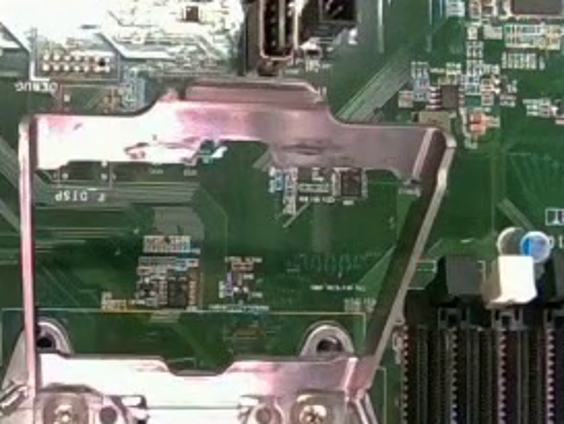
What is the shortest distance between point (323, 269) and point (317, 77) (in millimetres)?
39

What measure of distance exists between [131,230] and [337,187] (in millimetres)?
43

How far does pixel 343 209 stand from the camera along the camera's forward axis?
0.170 meters

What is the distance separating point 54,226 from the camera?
156 millimetres

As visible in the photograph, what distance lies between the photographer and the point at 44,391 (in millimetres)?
147

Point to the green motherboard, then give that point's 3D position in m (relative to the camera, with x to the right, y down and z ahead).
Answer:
(178, 271), at (-0.020, 0.012, 0.161)

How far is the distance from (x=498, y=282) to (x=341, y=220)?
32 mm

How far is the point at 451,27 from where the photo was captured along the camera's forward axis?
0.178 meters

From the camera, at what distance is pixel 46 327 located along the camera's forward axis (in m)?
0.154

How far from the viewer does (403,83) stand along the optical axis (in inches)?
6.88

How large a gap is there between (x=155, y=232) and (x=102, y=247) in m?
0.011

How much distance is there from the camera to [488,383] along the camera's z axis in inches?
6.71

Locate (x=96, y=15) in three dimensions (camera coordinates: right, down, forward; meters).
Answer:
(-0.037, -0.039, 0.160)

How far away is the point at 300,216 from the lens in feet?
0.551

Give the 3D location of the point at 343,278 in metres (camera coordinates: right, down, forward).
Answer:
(0.012, 0.013, 0.169)
